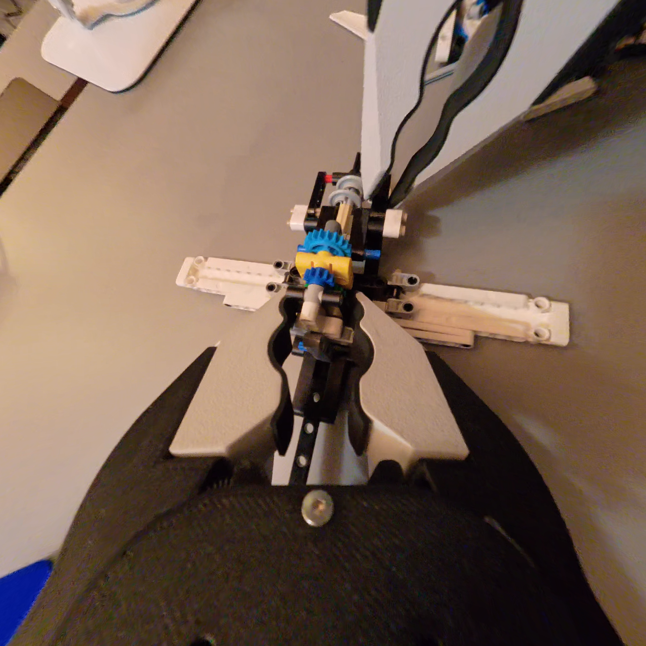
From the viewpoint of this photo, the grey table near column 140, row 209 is 9 in away.
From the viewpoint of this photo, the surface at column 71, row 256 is 9 in away.
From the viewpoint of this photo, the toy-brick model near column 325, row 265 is 5 in away.
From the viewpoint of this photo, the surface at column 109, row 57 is 10 in away.
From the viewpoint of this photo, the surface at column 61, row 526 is 7 in away.
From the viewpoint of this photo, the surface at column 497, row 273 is 6 in away.
